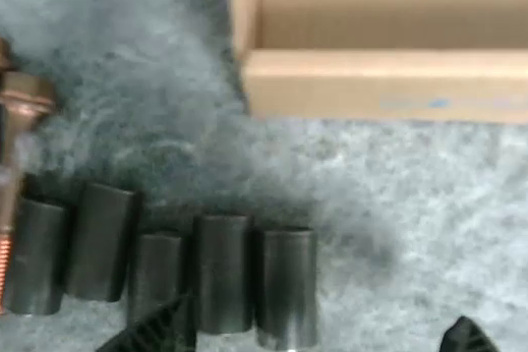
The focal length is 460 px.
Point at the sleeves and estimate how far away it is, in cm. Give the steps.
Location: (222, 274)
Endpoints: (222, 215), (222, 333)
Apparent size = 333 - 215 = 118 px
True size ≈ 3.2 cm
Depth = focal length × true size / apparent size = 460 × 3.2 / 118 = 12.5 cm
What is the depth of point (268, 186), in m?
0.137
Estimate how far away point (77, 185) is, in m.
0.141
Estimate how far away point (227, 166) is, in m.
0.137
